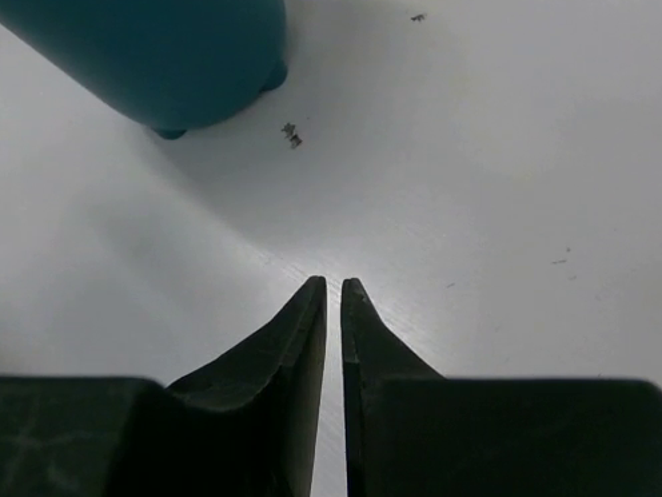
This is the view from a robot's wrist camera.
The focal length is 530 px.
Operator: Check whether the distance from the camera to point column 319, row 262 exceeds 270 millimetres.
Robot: Yes
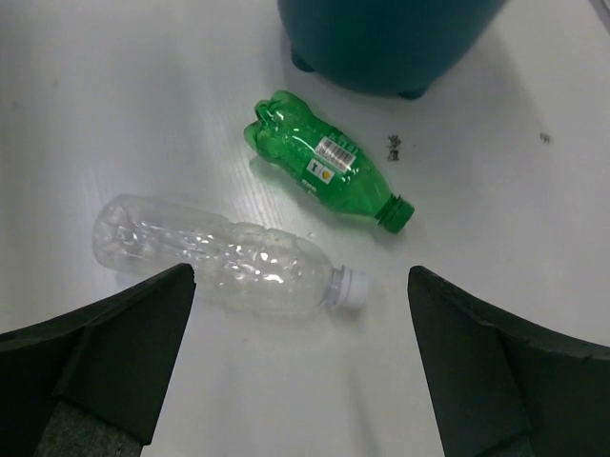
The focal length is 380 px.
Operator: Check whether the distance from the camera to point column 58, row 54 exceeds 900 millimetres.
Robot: No
